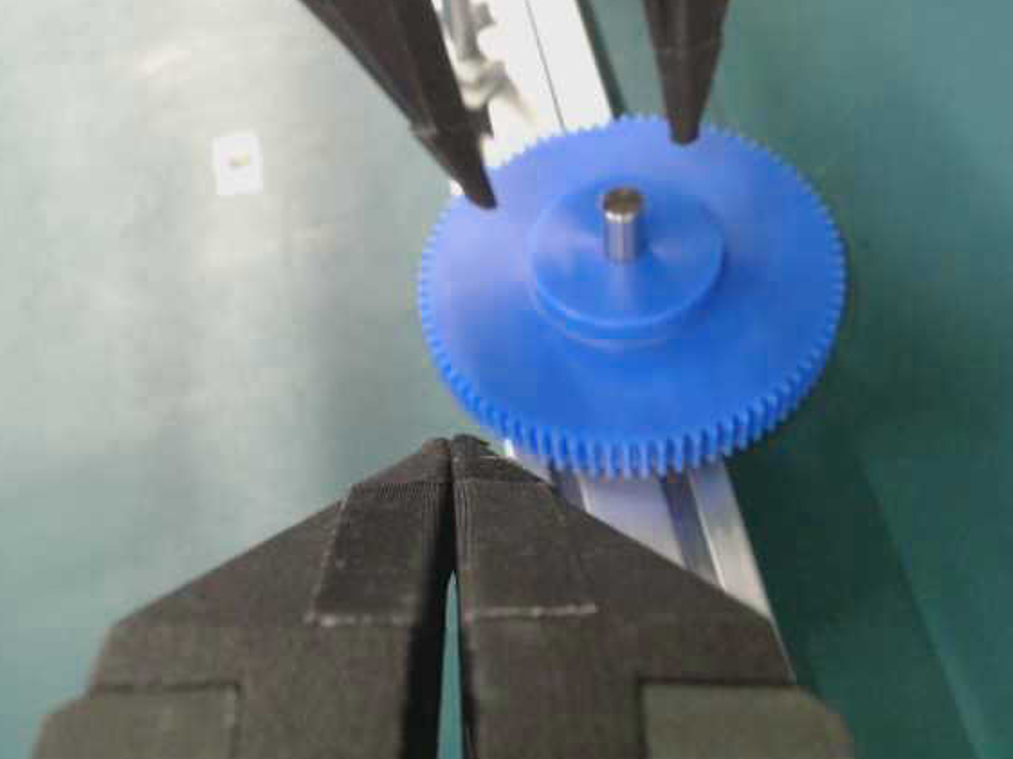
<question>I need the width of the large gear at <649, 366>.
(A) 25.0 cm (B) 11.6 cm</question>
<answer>B</answer>
